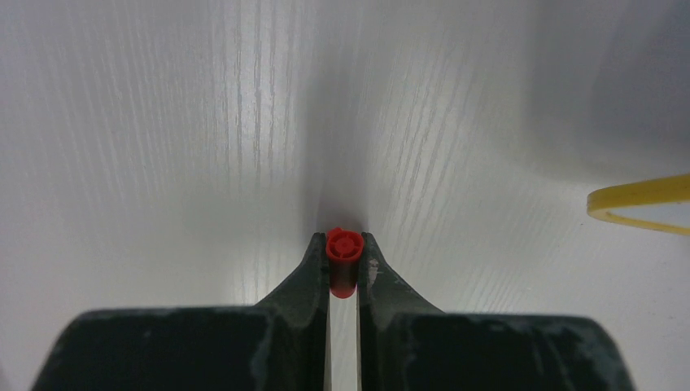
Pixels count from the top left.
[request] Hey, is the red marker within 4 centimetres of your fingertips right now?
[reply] Yes.
